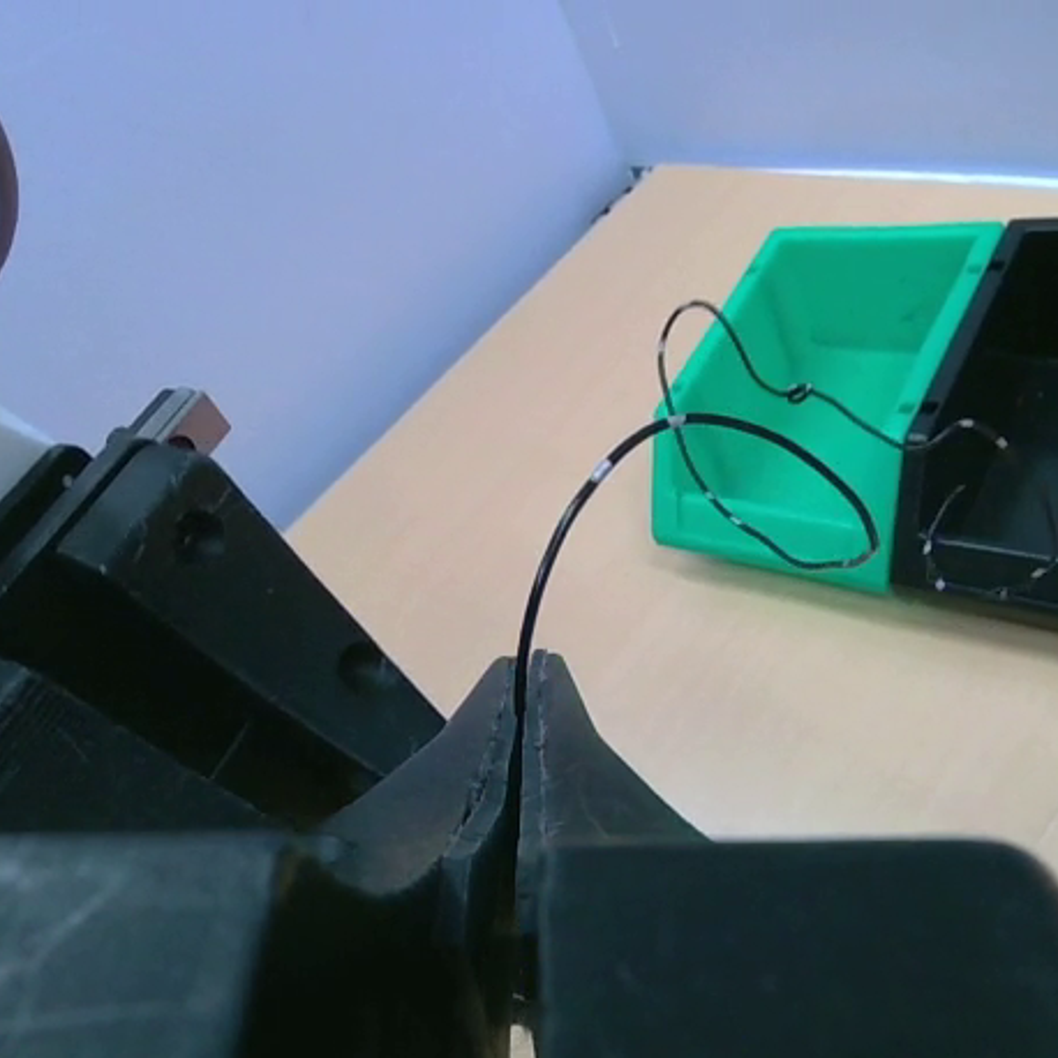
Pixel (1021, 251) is 7 cm above the tabletop.
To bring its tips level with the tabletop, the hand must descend 24 cm.
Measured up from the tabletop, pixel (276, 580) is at 27 cm.
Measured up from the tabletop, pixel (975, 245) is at 8 cm.
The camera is 35 cm above the tabletop.
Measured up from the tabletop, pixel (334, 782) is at 25 cm.
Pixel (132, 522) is 30 cm above the tabletop.
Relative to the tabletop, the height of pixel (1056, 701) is 0 cm.
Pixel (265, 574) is 28 cm above the tabletop.
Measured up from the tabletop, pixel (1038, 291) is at 5 cm.
